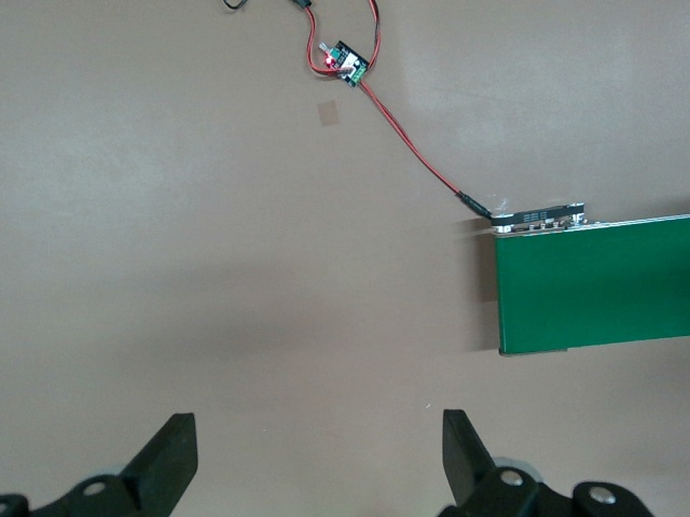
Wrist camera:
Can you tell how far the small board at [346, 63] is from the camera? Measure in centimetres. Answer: approx. 51.3 cm
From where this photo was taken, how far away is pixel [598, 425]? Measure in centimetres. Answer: approx. 61.2 cm
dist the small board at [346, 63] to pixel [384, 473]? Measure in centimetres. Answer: approx. 58.8 cm
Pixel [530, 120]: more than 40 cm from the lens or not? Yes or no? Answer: yes
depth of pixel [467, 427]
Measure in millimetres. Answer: approx. 134 mm
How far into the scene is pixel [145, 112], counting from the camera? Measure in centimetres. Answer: approx. 54.7 cm
